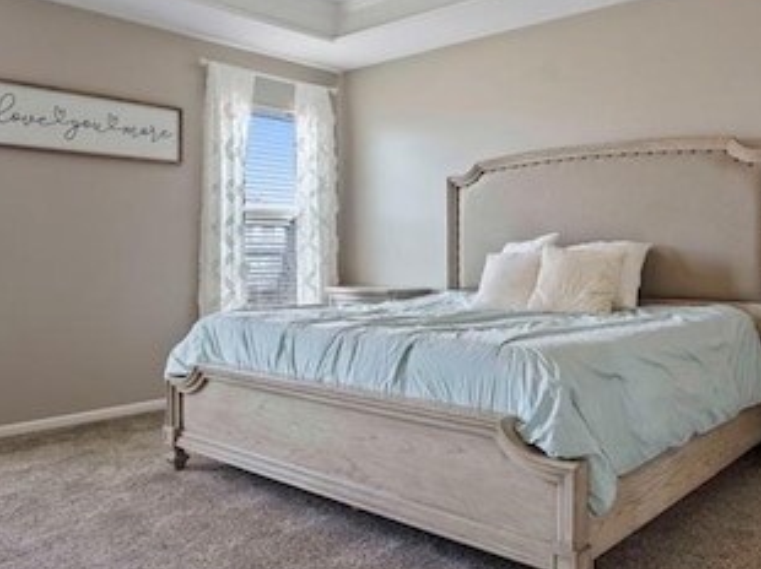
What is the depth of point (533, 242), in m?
4.289
